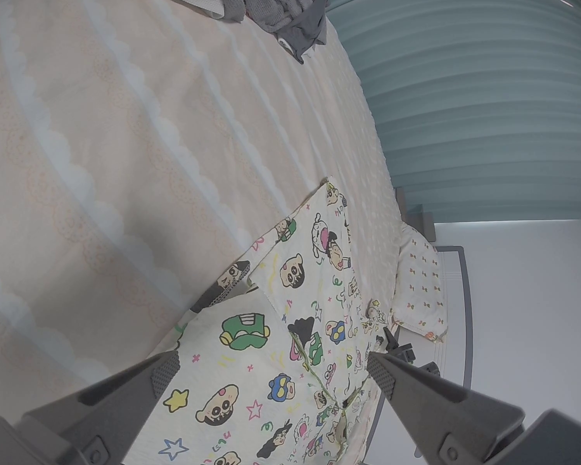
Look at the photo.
The distance between the lens and pixel [293, 265] is 23.6 centimetres.
Pixel [131, 146] has a depth from the camera of 10.9 centimetres.
The actual distance between pixel [425, 195] and pixel [293, 265] is close to 171.6 centimetres.
The range from the camera to pixel [205, 138] is 16.2 centimetres.
Pixel [166, 138] lies at a distance from pixel [400, 394] of about 20.8 centimetres.
A straight line from pixel [131, 146] to pixel [177, 413] would be 20.1 centimetres long.
